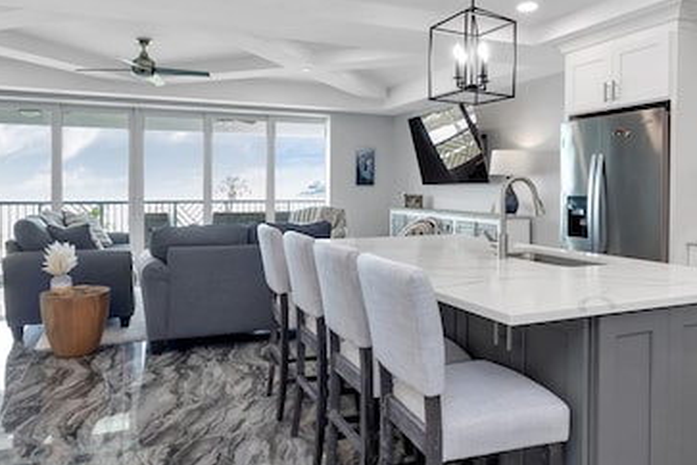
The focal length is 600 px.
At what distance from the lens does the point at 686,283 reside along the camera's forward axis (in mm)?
1917

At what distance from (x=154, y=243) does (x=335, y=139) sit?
4.88 metres

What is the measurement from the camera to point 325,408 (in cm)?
256

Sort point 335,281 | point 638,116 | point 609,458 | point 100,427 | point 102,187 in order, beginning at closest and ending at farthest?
point 609,458 < point 335,281 < point 100,427 < point 638,116 < point 102,187

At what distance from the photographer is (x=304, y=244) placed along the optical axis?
251 centimetres

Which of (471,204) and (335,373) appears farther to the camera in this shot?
(471,204)

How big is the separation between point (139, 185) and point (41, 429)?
5595 millimetres

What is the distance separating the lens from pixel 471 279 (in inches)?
81.2

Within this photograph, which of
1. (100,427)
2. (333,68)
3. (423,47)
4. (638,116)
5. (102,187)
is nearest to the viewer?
(100,427)

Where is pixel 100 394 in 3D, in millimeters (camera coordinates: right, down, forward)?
(-1422, 934, 3500)

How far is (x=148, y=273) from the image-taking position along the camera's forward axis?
14.0 ft

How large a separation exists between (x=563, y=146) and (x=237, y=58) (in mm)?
4089

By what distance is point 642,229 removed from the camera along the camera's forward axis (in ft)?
12.5

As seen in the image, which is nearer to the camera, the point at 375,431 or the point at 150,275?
the point at 375,431

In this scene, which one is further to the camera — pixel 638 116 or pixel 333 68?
pixel 333 68

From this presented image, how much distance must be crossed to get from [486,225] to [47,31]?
482 cm

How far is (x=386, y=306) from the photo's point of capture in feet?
5.41

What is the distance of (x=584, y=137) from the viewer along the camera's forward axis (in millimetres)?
4276

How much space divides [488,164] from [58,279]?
4.68 m

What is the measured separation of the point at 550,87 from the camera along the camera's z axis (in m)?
6.11

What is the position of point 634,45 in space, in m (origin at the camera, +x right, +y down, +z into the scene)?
(1.86, -1.22, 3.90)

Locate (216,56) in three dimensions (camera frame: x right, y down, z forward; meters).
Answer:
(-1.48, -1.97, 6.82)

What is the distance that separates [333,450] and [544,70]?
15.0 ft
